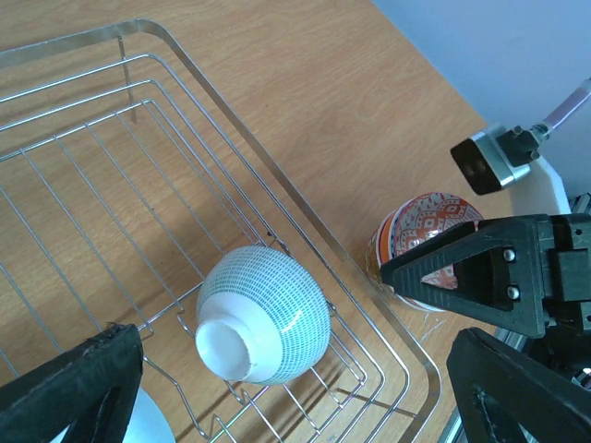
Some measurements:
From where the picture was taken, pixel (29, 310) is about 30 centimeters away.
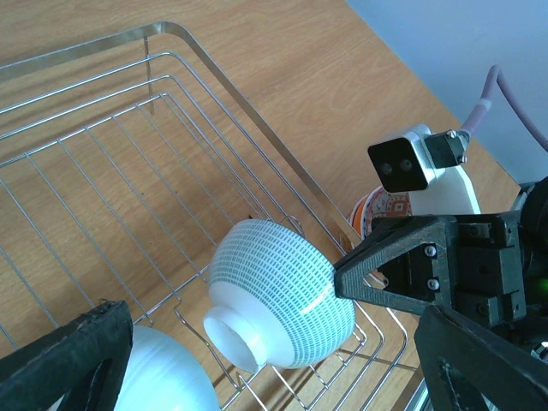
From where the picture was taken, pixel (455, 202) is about 24 centimeters away.
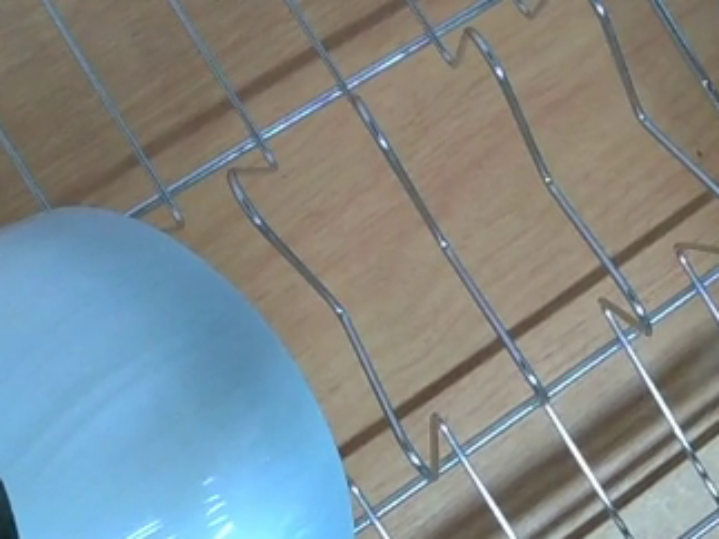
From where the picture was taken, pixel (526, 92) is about 29 centimeters away.
